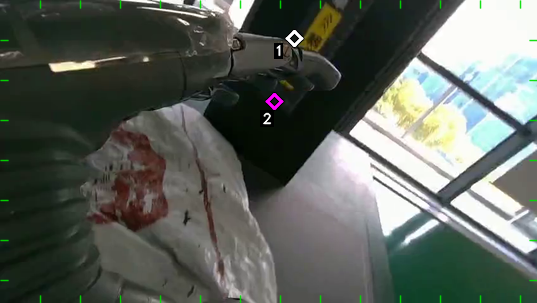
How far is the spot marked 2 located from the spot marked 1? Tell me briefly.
Taking depth into account, the spot marked 2 and the spot marked 1 are 65 millimetres apart.

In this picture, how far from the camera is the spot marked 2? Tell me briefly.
In this image, the depth of the spot marked 2 is roughly 287 millimetres.

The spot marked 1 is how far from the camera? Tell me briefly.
Seen from the camera, the spot marked 1 lies at a depth of 255 millimetres.

